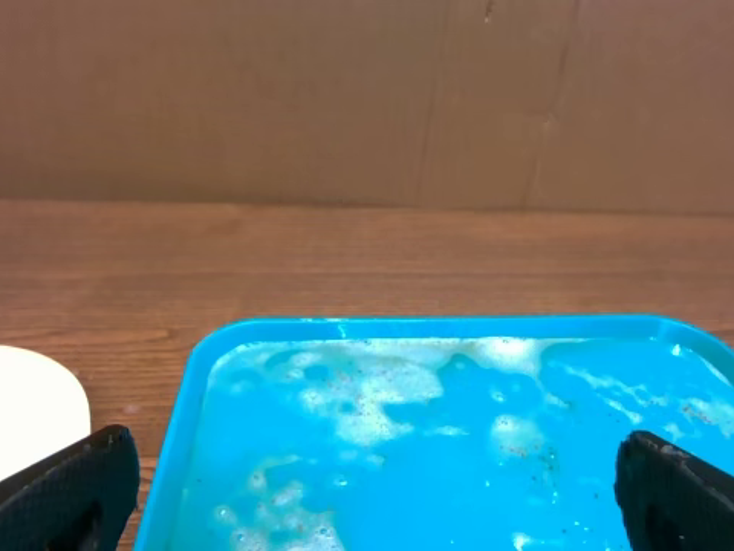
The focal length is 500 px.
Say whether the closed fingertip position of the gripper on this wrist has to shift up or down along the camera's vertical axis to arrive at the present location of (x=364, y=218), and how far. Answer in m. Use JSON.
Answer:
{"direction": "up", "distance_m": 0.102}

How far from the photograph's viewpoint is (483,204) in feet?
2.095

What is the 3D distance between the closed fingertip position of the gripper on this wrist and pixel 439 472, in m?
0.210

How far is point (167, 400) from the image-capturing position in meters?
0.325

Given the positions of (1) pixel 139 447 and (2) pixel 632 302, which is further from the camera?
(2) pixel 632 302

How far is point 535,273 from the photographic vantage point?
50.5 cm

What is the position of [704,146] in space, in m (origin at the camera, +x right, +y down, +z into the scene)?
(0.439, -0.168, 0.631)

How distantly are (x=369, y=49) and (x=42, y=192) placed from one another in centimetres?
41.5

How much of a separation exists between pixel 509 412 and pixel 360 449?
10.6 cm

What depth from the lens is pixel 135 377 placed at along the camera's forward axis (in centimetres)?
34.1

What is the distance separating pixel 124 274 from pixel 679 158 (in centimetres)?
67.2

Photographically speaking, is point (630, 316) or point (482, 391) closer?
point (482, 391)

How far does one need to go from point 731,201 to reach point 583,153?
0.255 meters

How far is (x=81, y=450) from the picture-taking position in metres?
0.081

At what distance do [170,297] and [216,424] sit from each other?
159 mm

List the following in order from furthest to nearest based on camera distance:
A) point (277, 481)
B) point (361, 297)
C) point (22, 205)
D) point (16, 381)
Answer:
point (22, 205) → point (361, 297) → point (16, 381) → point (277, 481)

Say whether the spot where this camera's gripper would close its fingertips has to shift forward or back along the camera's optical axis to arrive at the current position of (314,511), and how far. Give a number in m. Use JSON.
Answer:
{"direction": "forward", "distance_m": 0.165}

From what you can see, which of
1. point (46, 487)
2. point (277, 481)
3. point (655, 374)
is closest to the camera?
point (46, 487)

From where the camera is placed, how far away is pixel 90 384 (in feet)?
1.088

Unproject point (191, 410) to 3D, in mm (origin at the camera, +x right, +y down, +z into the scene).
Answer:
(-108, 84, 309)

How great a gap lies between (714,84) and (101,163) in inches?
28.89

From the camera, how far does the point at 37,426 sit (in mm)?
290

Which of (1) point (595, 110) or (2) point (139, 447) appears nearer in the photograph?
(2) point (139, 447)

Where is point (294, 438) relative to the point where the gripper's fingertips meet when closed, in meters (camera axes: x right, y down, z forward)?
(-0.045, 0.064, 0.206)

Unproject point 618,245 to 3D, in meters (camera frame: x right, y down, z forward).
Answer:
(0.295, -0.035, 0.573)

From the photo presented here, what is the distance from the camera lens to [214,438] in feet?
0.972

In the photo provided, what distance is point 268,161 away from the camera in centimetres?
58.4
